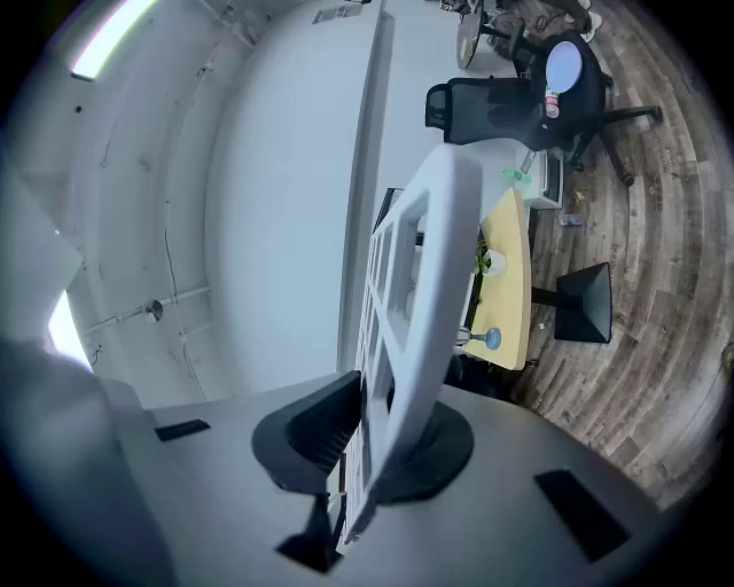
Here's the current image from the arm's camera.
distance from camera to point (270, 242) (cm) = 124.2
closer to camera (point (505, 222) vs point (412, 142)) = point (505, 222)
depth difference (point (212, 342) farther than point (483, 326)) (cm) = 103.4
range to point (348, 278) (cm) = 131.0
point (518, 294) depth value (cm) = 39.5
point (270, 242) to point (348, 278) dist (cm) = 68.7
